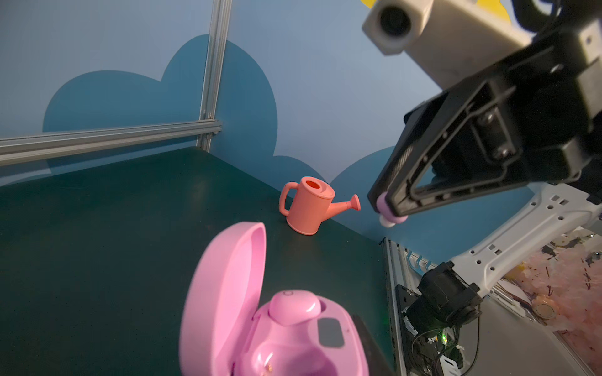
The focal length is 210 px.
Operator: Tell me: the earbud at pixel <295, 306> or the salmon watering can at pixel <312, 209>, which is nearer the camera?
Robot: earbud
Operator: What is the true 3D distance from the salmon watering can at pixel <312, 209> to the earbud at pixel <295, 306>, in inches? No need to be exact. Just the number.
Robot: 17
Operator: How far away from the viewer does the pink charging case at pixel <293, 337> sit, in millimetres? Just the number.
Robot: 77
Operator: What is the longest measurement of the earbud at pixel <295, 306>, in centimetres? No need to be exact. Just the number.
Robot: 2
